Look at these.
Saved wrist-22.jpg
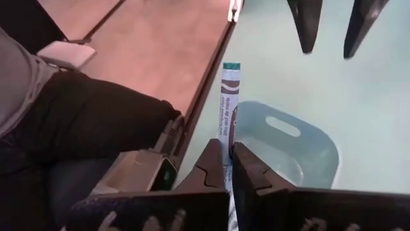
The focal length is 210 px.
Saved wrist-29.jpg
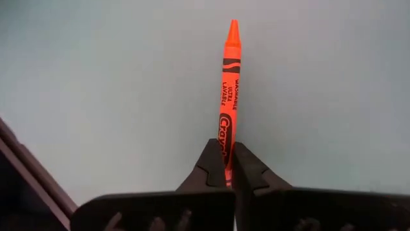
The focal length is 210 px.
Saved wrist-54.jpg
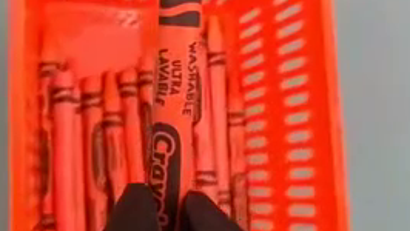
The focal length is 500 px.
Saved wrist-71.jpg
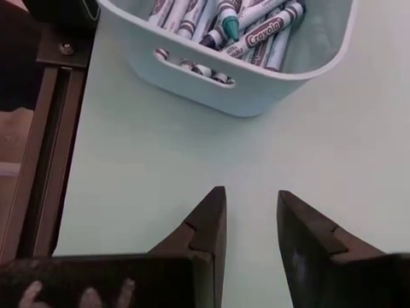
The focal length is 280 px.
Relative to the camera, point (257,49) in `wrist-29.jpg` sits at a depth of 0.107m.
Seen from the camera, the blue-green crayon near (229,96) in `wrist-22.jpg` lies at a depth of 0.094m.
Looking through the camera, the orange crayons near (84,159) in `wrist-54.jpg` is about 0.193m away.
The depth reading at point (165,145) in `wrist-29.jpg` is 0.123m.
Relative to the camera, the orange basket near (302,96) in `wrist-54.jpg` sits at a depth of 0.196m.
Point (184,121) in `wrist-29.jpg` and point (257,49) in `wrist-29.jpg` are 0.055m apart.
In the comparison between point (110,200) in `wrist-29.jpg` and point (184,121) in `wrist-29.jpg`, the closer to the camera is point (110,200) in `wrist-29.jpg`.
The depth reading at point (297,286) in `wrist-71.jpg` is 0.079m.
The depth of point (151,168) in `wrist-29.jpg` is 0.126m.
